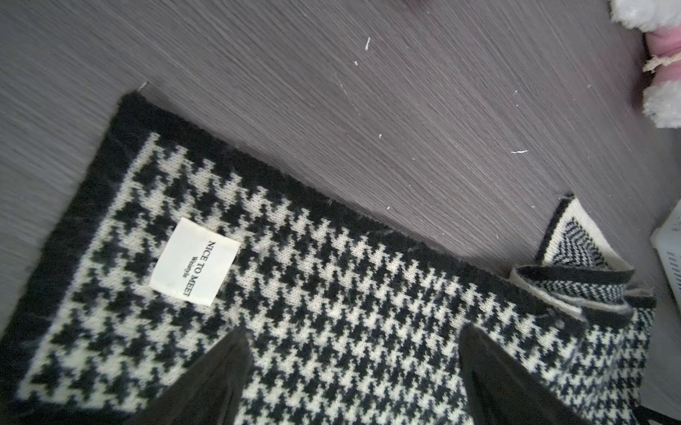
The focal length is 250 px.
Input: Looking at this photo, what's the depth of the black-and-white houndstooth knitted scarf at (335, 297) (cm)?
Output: Approximately 20.6 cm.
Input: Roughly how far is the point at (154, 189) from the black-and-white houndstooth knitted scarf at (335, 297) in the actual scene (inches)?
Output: Roughly 5.8 in.
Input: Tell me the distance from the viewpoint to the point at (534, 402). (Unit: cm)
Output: Approximately 6.0 cm.
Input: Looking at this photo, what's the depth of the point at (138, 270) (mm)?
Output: 167 mm.
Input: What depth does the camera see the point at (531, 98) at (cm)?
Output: It's about 24.5 cm away.
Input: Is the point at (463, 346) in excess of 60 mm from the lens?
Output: yes
